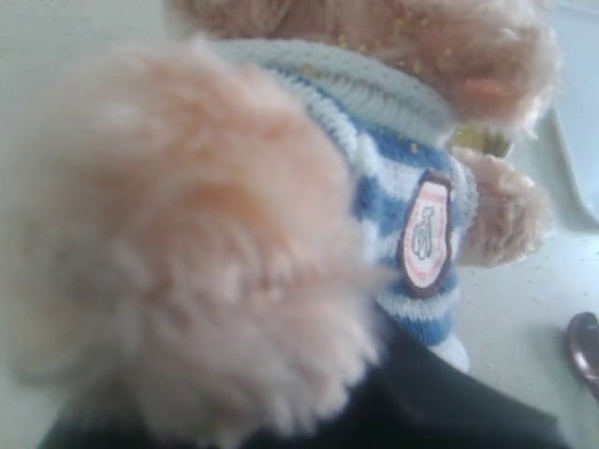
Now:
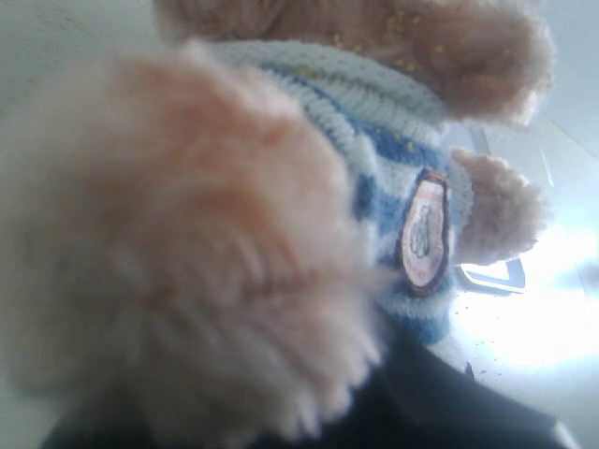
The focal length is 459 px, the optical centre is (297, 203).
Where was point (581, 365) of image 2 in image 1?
out of view
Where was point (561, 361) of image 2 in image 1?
out of view
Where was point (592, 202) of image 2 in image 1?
out of view
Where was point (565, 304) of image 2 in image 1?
out of view
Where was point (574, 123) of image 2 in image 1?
out of view
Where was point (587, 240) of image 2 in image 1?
out of view
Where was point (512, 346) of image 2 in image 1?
out of view
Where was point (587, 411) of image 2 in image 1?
out of view
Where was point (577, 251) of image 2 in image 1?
out of view
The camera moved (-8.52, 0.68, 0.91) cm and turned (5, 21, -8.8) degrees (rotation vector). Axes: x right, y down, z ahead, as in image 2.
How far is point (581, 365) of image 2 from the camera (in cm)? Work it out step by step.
In image 1: out of view, so can't triangulate
Depth ≈ 68.7 cm
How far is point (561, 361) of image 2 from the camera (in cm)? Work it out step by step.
In image 1: out of view, so can't triangulate
Depth ≈ 63.1 cm
